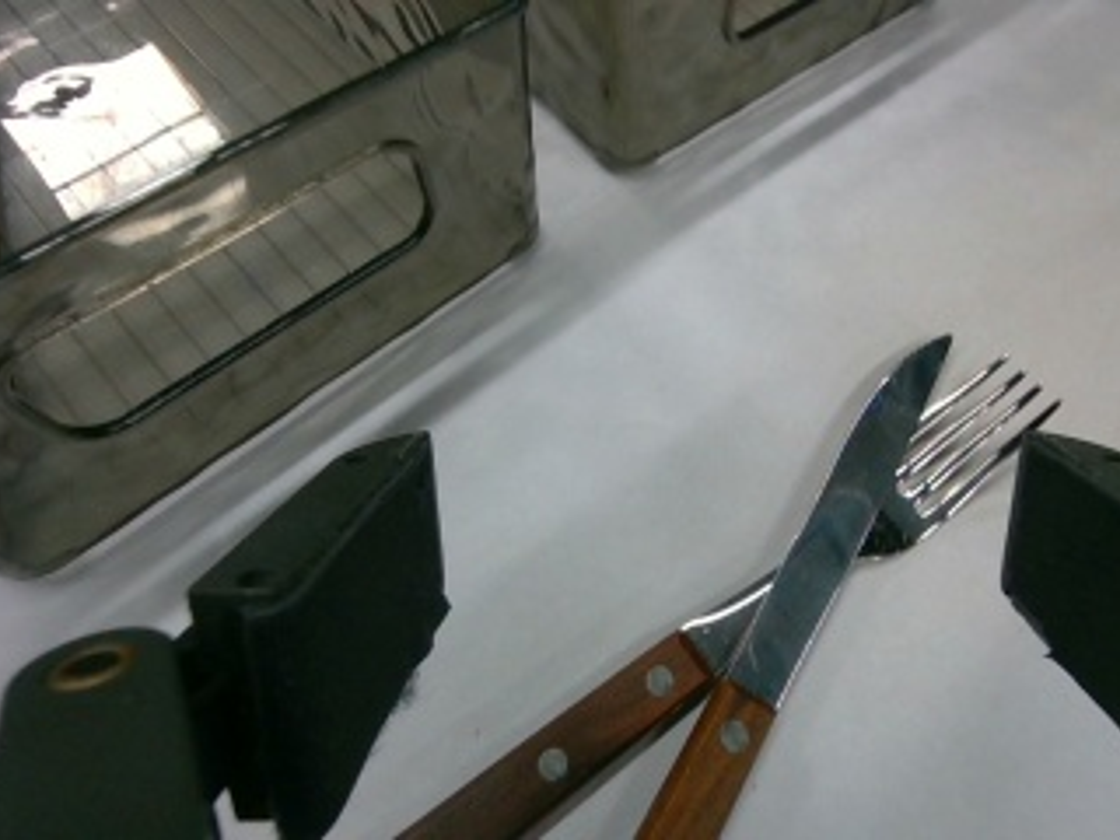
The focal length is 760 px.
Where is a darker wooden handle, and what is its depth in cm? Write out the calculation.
Location: (656, 687)
Opposite edges: (537, 731), (579, 787)
Size in pixels = √((579 - 537)² + (787 - 731)²) = 70 px
Real size ≈ 1.4 cm
Distance = focal length · real size / size in pixels = 760 · 1.4 / 70 = 15.2 cm
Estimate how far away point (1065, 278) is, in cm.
22.2
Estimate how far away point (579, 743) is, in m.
0.15
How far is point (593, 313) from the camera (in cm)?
20.6
